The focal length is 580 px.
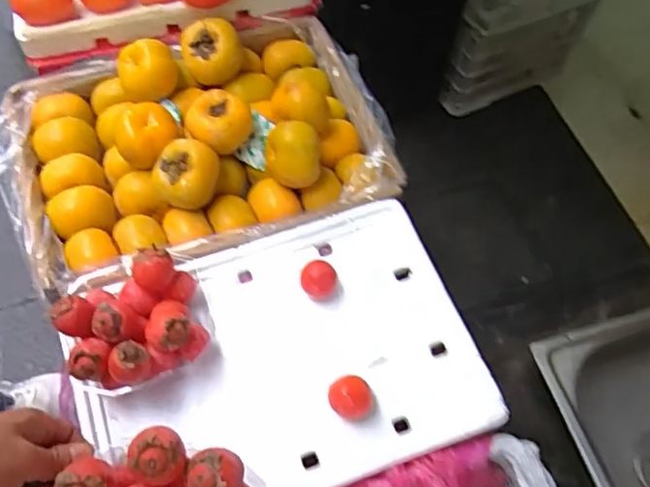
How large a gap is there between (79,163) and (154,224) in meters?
0.137

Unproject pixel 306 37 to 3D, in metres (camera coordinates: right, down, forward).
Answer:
(-0.028, -0.300, 0.863)

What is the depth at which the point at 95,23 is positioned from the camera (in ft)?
2.628

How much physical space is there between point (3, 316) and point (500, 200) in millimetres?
999

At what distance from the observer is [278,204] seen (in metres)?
0.748

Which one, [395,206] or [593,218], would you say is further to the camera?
[593,218]

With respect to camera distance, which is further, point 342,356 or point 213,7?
point 213,7

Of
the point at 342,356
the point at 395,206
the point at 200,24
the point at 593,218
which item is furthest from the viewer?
the point at 593,218

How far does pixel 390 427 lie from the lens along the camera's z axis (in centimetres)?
60.0

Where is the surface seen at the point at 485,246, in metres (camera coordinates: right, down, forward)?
(0.325, 0.008, 1.179)

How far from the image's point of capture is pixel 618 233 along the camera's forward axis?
3.678 feet

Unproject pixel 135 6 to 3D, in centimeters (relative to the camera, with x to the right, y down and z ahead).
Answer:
(-25.7, -32.1, 80.4)

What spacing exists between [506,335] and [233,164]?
24.67 inches

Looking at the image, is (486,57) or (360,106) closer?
(360,106)

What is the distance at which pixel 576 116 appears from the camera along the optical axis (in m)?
1.536

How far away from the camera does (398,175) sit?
74.7 cm

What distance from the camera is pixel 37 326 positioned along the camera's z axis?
104.9cm

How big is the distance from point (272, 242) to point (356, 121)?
21.8cm

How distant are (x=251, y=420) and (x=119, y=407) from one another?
13.9cm

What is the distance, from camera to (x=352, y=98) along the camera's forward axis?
0.819 m

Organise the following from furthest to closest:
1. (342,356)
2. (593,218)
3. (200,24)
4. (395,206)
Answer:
1. (593,218)
2. (200,24)
3. (395,206)
4. (342,356)

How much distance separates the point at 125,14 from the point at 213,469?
2.109 ft

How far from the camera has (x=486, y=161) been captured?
1.237 m
